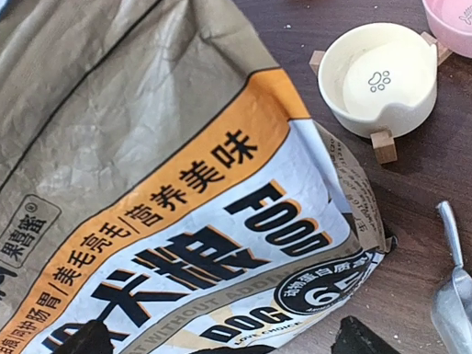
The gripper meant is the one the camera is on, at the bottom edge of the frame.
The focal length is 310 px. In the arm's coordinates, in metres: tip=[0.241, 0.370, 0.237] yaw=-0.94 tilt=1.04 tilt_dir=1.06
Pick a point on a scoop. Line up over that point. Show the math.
Scoop: at (460, 315)
Where the gripper would land: (357, 318)
Offset right in the picture ~ 0.095 m
Offset up in the picture ~ -0.015 m
Picture right, in the arm's axes = (cos(yaw), sin(yaw)) = (cos(-0.94), sin(-0.94)) = (0.590, -0.808)
Picture up, in the arm's axes = (-sin(yaw), cos(yaw)) = (0.808, 0.590)
Move = offset right * picture right + offset up * picture up = 0.095 * (0.590, -0.808) + (-0.015) * (0.808, 0.590) = (0.044, -0.086) m
New position = tip + move = (0.241, 0.370) + (0.044, -0.086) = (0.285, 0.284) m
Length of the move = sqrt(0.044**2 + (-0.086)**2) = 0.097 m
Lined up before moving (within 0.02 m)? 0.097 >= 0.02, so no
